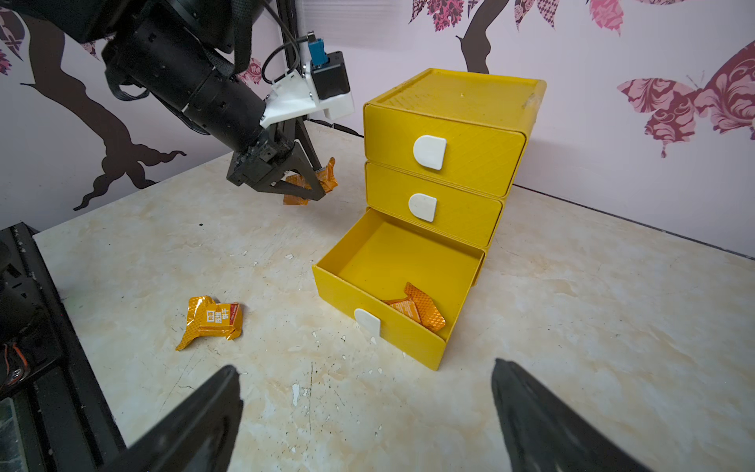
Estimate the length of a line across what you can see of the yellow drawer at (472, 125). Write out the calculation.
Physical size ≈ 18.4 cm
Opposite edges: (374, 98), (526, 141)
Apparent size = sqrt((526 - 374)^2 + (141 - 98)^2) = 158 px
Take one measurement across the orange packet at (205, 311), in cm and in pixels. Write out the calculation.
Physical size ≈ 5.5 cm
Opposite edges: (202, 296), (210, 335)
Apparent size = sqrt((210 - 202)^2 + (335 - 296)^2) = 40 px
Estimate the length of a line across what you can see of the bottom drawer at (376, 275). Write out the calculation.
Physical size ≈ 20.4 cm
Opposite edges: (326, 254), (460, 311)
Apparent size = sqrt((460 - 326)^2 + (311 - 254)^2) = 146 px
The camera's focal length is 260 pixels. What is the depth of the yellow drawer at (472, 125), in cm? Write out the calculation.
Distance = focal length * physical size / apparent size = 260 * 18.4 / 158 = 30.3 cm
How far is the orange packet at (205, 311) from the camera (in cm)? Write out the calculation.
Distance = focal length * physical size / apparent size = 260 * 5.5 / 40 = 35.8 cm
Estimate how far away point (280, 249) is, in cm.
46.3
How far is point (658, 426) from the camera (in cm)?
27.3
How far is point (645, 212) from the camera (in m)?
0.52
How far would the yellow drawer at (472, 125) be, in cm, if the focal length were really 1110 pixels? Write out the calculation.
Distance = focal length * physical size / apparent size = 1110 * 18.4 / 158 = 129.3 cm
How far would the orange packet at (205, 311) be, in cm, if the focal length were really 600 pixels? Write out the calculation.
Distance = focal length * physical size / apparent size = 600 * 5.5 / 40 = 82.5 cm
